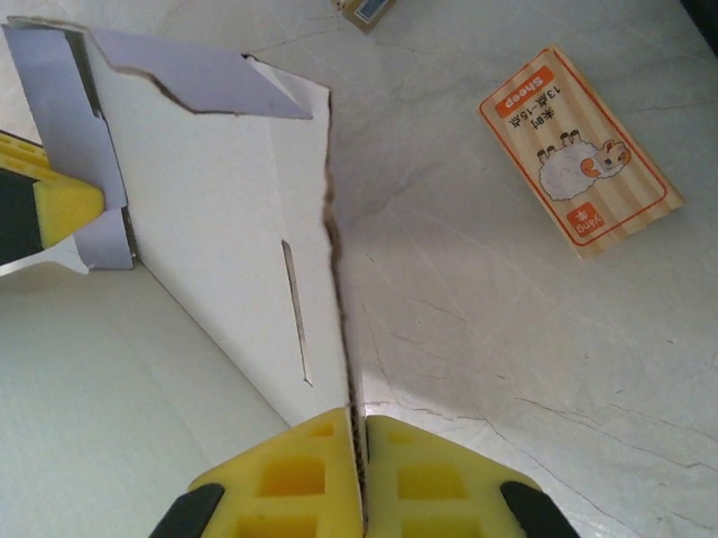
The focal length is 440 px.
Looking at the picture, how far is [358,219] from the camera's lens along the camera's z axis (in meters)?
0.187

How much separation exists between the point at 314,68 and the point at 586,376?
0.537ft

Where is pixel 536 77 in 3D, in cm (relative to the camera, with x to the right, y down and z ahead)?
(5.5, -5.8, 13.2)

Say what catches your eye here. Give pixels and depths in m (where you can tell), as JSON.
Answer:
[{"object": "upright off-white wall", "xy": [214, 202]}, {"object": "orange sheep card pack", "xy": [582, 151], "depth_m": 0.126}]

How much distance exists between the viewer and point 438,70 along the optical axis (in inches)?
6.47

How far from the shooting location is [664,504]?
0.130 m

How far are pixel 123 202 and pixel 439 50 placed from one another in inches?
6.84

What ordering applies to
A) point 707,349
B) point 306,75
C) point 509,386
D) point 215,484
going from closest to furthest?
1. point 215,484
2. point 707,349
3. point 509,386
4. point 306,75

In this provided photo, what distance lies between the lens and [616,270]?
135 mm

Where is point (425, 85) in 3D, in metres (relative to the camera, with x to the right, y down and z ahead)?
(0.027, -0.070, 0.167)

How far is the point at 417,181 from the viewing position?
171 mm

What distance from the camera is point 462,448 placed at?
0.242 ft

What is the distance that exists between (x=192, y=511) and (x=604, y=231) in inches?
4.76

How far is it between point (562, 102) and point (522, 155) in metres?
0.018

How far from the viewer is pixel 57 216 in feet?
0.712

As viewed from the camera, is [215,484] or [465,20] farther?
[465,20]

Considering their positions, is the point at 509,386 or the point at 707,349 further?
the point at 509,386

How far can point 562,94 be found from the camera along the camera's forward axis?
0.128m
